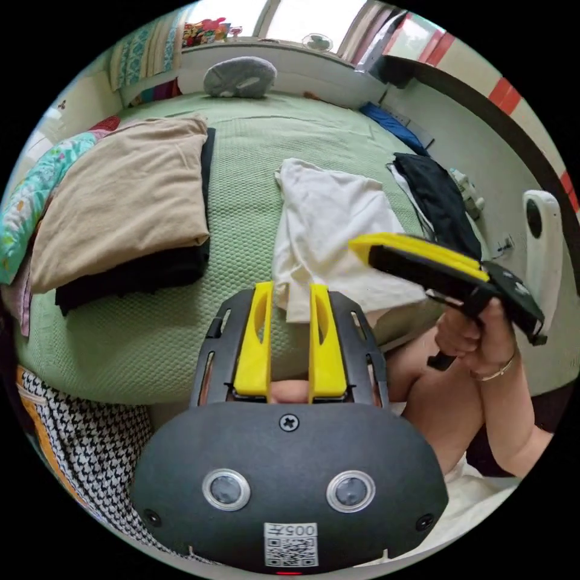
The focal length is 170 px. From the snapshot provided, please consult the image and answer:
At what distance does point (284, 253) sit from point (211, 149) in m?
0.290

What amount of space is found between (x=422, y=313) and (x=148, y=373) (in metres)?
0.505

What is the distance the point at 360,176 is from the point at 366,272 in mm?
301

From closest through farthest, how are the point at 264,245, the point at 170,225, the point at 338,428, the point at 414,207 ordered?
the point at 338,428 < the point at 170,225 < the point at 264,245 < the point at 414,207

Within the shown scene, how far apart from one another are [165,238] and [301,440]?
0.668 feet

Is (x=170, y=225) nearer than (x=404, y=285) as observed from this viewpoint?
Yes

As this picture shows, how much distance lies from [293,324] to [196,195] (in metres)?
0.222

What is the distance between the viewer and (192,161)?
0.616 ft

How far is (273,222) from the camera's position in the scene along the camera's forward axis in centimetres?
27.0

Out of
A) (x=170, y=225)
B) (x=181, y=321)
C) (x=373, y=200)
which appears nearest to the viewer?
(x=170, y=225)

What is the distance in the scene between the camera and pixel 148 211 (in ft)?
0.475

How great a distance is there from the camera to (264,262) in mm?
244

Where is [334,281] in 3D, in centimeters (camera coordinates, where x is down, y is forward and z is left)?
(-1.8, 24.7, -6.2)

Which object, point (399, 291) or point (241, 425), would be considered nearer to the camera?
point (241, 425)

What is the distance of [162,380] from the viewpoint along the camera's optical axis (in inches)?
6.89

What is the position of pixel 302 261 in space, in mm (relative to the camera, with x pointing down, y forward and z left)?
(-46, 238, -15)

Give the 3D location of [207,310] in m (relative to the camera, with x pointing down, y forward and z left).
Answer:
(0.022, 0.212, 0.114)

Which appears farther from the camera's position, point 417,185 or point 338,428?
point 417,185

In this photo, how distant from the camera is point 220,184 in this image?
26.0 cm

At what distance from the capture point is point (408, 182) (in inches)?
14.68

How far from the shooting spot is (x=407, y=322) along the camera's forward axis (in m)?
0.300

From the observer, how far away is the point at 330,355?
7.5 centimetres

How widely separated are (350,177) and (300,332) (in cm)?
35.3
